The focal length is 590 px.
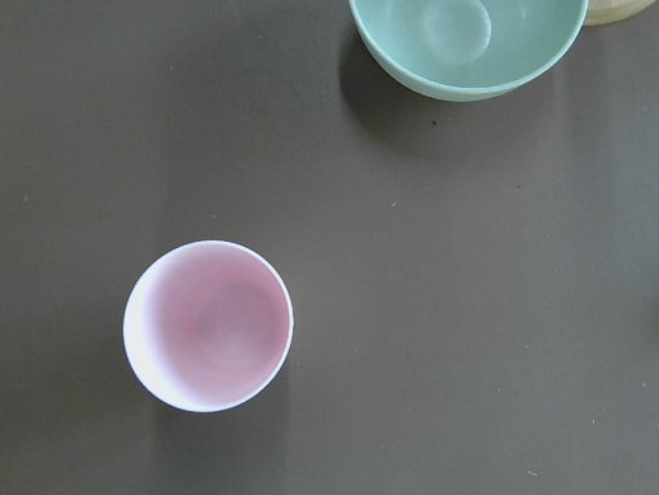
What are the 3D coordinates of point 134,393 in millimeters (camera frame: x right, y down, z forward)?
(-113, 85, 348)

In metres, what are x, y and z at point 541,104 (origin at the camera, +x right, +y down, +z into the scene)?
(0.134, -0.090, 0.366)

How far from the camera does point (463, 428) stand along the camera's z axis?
1.120 ft

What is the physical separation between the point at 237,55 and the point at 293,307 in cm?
16.3

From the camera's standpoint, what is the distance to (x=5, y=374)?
350 millimetres

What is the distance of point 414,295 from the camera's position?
1.153 ft

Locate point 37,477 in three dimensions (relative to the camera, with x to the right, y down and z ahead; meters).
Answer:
(-0.165, 0.130, 0.342)

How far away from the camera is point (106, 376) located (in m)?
0.349

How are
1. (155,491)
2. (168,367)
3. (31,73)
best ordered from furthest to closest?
(31,73) → (155,491) → (168,367)

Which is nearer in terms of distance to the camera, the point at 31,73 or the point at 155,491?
the point at 155,491

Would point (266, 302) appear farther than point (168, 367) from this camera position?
Yes

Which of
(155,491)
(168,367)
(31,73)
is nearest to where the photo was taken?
(168,367)

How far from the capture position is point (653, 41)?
1.214 feet

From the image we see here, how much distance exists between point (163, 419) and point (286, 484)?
0.080 m

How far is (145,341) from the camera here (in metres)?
0.288

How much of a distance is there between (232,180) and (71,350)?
0.137 m

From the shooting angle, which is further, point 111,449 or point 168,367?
point 111,449

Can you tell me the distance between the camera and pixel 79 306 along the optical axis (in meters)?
0.354

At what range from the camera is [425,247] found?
1.165 feet

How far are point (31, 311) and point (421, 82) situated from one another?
261 millimetres

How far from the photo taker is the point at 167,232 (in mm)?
359

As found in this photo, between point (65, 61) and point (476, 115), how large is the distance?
0.858ft

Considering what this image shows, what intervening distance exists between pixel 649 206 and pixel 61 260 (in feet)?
1.178
